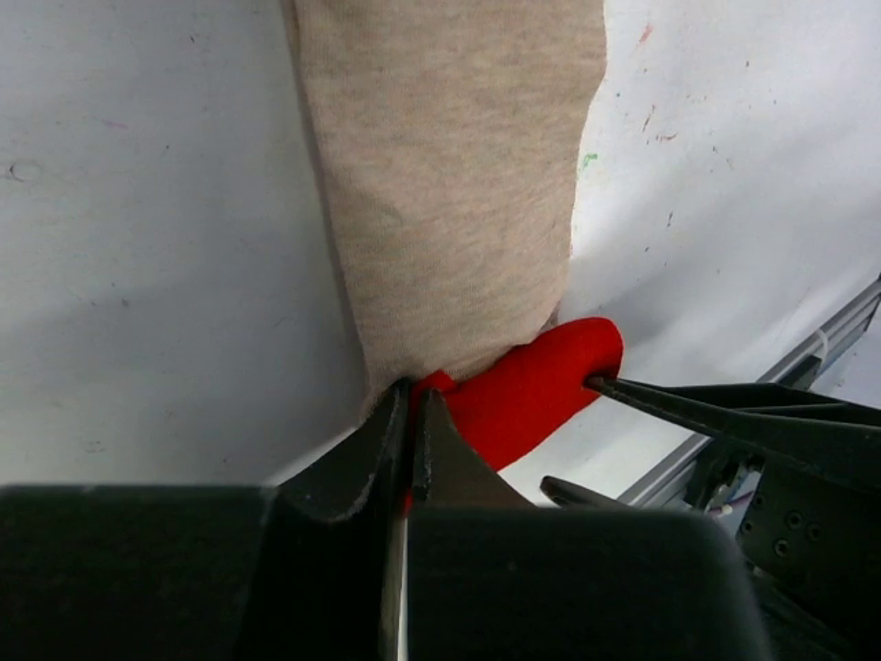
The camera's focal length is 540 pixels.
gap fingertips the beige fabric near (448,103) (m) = 0.076
